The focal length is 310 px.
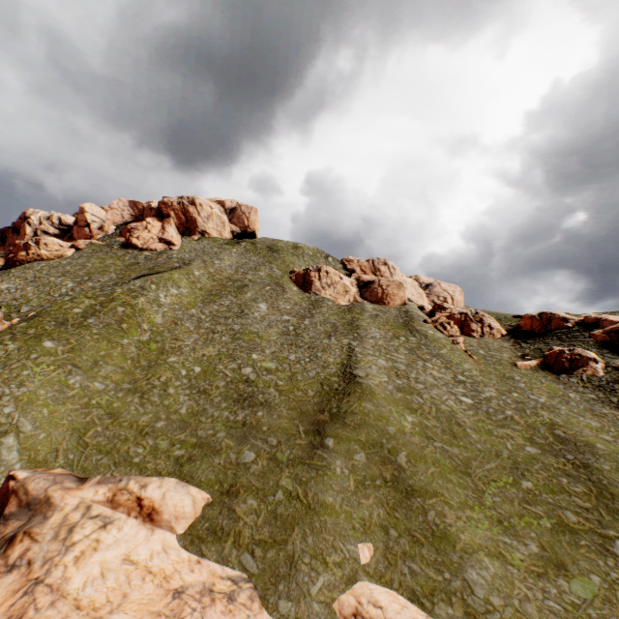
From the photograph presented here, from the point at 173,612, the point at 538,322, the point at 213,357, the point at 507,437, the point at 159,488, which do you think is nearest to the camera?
the point at 173,612

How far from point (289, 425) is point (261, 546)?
10704 millimetres

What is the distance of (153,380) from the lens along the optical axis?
107ft

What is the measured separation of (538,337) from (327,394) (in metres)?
41.4

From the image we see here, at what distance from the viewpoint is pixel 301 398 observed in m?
31.6

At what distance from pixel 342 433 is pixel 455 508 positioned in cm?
938

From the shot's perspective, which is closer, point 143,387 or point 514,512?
point 514,512

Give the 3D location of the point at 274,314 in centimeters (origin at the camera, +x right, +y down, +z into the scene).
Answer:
(-585, 88, 5131)

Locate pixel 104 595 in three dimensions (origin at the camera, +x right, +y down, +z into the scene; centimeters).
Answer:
(-850, 1187, 1286)

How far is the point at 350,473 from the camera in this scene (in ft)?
74.6

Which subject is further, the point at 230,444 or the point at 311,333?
the point at 311,333

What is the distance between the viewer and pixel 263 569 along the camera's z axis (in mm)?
16328

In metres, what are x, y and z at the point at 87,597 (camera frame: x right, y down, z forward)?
(-9.03, 11.70, 12.59)

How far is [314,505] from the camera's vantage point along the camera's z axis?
20.0 meters

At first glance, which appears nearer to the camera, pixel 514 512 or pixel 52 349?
pixel 514 512

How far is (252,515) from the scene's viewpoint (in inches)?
758

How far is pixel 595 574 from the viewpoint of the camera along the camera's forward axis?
1678 centimetres

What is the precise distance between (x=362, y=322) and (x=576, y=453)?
2992cm

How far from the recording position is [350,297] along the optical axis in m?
61.2

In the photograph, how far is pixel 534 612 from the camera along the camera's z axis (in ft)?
49.4

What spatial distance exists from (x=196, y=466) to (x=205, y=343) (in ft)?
64.8

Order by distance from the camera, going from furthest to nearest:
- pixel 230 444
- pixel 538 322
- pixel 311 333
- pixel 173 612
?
pixel 538 322, pixel 311 333, pixel 230 444, pixel 173 612

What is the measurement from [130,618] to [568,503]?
26.4m
